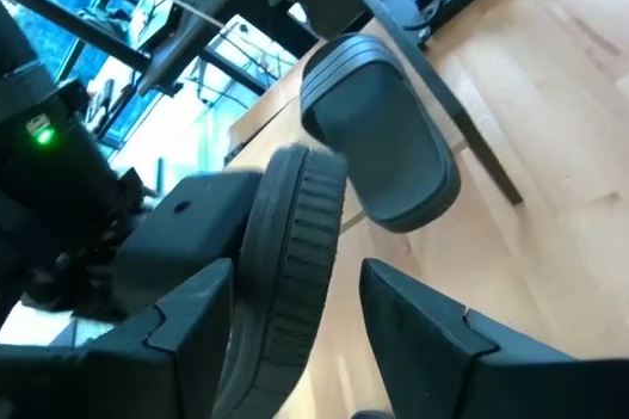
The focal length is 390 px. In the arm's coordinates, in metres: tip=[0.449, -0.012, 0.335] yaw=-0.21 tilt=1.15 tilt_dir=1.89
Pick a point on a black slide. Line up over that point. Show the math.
Black slide: at (289, 276)
Going straight down, the gripper lands at: (299, 275)
Error right in the image ≈ -0.001 m
Error up in the image ≈ 0.000 m
Image right, in the arm's axes = (cos(yaw), sin(yaw)) = (cos(-0.21), sin(-0.21)) = (0.978, -0.208)
Image up, in the arm's axes = (-sin(yaw), cos(yaw)) = (0.208, 0.978)
Move = error right * image right + error up * image up = -0.001 * (0.978, -0.208) + 0.000 * (0.208, 0.978) = (-0.001, 0.000) m
New position = tip + move = (0.449, -0.012) + (-0.001, 0.000) = (0.448, -0.012) m
Distance to move = sqrt((-0.001)^2 + 0.000^2) = 0.001 m
Lined up before the move (within 0.02 m)? 0.001 < 0.02, so yes
